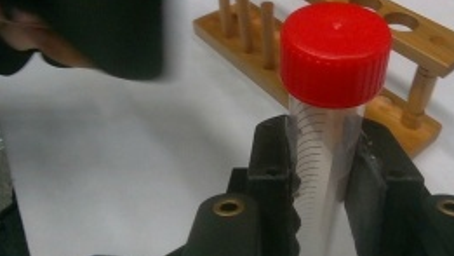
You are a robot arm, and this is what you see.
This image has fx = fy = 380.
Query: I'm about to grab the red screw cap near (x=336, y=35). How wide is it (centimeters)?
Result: Something like 1.6 cm.
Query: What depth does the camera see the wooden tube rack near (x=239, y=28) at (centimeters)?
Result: About 32.7 cm from the camera.
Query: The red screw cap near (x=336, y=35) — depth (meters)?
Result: The depth is 0.057 m.
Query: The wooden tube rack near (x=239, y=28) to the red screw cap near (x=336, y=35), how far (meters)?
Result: My estimate is 0.283 m.
